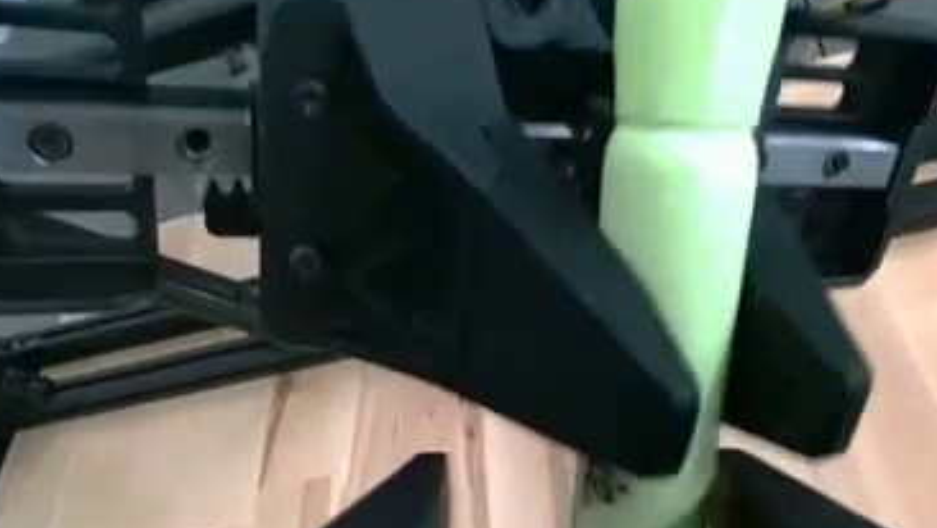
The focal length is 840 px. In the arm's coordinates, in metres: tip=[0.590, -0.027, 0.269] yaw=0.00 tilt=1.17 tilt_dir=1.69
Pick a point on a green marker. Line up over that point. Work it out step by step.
Green marker: at (692, 239)
Spot straight below the gripper: (587, 484)
Gap right in the image: about 0.019 m
Gap up in the image: about 0.004 m
Image right, in the arm's axes = (cos(yaw), sin(yaw)) = (cos(0.00), sin(0.00)) = (1.000, 0.000)
Image up, in the arm's axes = (-sin(yaw), cos(yaw)) = (0.000, 1.000)
Move = gap right * image right + gap up * image up = 0.019 * (1.000, 0.000) + 0.004 * (0.000, 1.000) = (0.019, 0.004) m
New position = tip + move = (0.590, -0.027) + (0.019, 0.004) = (0.609, -0.023) m
Length of the move = sqrt(0.019^2 + 0.004^2) = 0.019 m
Lined up before moving (within 0.02 m)? 0.019 < 0.02, so yes
